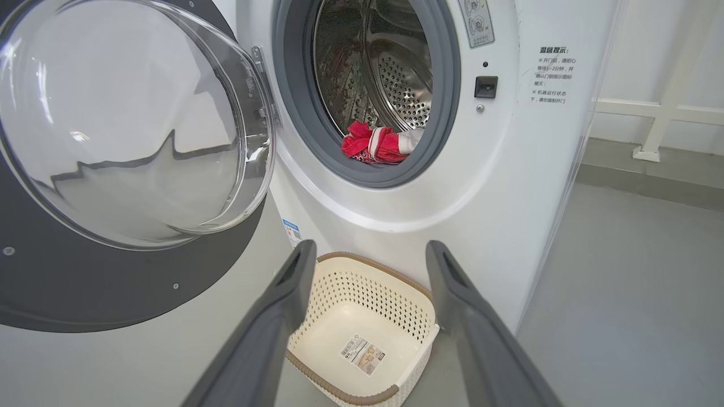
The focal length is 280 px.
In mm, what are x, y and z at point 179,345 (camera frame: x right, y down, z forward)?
(-431, 283, 652)

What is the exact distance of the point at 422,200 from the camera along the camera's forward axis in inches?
17.13

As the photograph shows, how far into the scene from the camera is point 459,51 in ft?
0.981

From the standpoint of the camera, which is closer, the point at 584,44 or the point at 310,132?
the point at 584,44

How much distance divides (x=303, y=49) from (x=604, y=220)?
932mm

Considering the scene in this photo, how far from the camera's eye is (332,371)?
548 mm

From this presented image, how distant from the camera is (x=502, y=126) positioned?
0.998ft

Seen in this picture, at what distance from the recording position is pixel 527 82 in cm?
25.6

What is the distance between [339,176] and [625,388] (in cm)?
63.3

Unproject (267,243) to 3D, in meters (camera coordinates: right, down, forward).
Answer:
(-0.314, 0.056, 0.933)

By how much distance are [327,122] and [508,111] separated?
14.82 inches

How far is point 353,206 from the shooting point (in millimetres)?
556

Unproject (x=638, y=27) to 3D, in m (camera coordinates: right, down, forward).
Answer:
(0.874, -0.625, 0.804)

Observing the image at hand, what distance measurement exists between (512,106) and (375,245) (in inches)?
13.22

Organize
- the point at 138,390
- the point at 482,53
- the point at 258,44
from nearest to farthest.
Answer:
the point at 482,53 < the point at 258,44 < the point at 138,390

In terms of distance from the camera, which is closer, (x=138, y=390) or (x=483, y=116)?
(x=483, y=116)

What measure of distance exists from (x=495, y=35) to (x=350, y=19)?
51.8 cm

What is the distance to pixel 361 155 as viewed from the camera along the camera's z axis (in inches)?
21.39

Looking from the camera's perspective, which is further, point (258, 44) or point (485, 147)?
point (258, 44)

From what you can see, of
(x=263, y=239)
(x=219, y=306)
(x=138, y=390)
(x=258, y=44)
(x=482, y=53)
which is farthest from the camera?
(x=263, y=239)

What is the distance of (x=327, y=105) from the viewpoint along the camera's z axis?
582 mm

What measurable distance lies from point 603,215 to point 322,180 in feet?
2.798

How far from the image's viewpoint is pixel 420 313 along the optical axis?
52.9 cm
